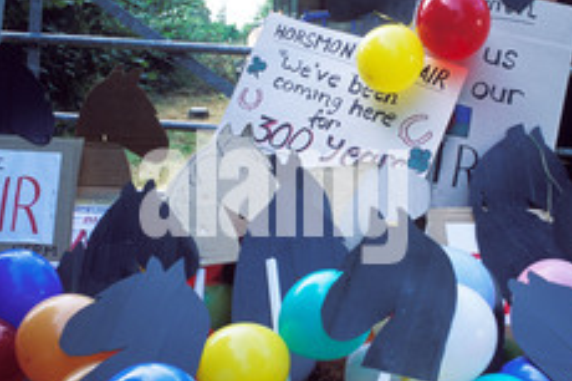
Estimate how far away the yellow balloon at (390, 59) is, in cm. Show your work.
Opposite edges: (390, 23), (390, 94)
Physical span: about 23.7 cm
Span in pixels = 94 - 23 = 71 px
Focal length: about 740 px
Depth = focal length * physical span / span in pixels = 740 * 23.7 / 71 = 247.0 cm
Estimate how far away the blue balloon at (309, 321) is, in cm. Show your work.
Opposite edges: (303, 276), (340, 359)
Physical span: about 22.6 cm
Span in pixels = sqrt((340 - 303)^2 + (359 - 276)^2) = 91 px
Depth = focal length * physical span / span in pixels = 740 * 22.6 / 91 = 183.8 cm
